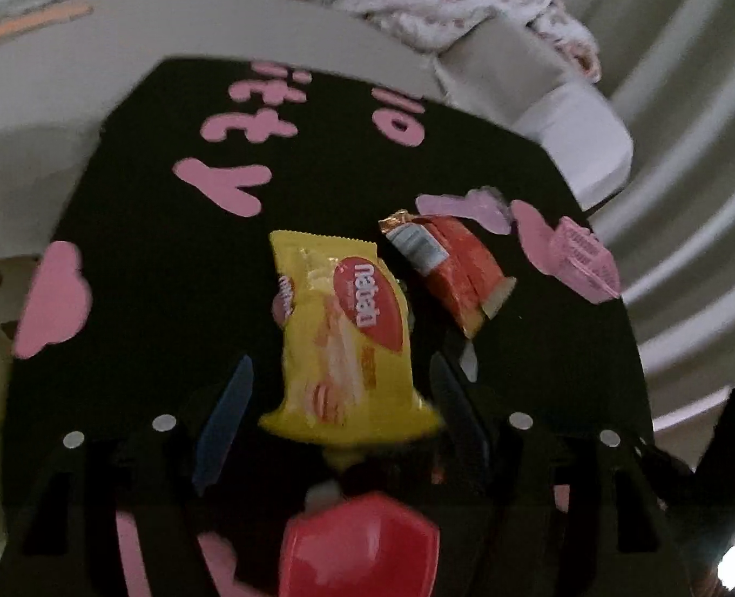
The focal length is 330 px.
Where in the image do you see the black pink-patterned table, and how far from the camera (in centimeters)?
(154, 256), 15.6 centimeters

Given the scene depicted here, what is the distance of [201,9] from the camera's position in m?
0.360

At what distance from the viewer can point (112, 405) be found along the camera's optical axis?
0.117 m

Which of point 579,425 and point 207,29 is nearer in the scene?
point 579,425

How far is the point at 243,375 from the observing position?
105mm

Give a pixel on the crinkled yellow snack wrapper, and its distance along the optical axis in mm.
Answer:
(343,342), 160 mm

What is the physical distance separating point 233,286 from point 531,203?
1.017 ft

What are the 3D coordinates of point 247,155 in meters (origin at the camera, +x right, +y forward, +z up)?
(-0.086, 0.211, 0.102)

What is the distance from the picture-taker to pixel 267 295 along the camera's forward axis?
172 millimetres

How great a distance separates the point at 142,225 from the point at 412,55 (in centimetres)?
64.6

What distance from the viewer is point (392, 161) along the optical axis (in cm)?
26.1

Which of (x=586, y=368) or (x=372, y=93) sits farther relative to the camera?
(x=372, y=93)

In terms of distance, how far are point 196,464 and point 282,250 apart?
0.408 ft

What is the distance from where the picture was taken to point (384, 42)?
1.744ft

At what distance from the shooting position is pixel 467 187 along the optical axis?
0.929ft

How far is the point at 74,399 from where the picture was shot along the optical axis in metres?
0.108

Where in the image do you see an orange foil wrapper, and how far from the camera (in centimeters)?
(451, 266), 18.8 centimeters

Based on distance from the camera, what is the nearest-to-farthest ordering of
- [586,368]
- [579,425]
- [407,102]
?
[579,425] → [586,368] → [407,102]

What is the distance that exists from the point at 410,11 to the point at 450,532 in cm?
86.0

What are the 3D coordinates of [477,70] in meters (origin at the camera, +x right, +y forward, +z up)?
(0.238, 0.537, 0.459)
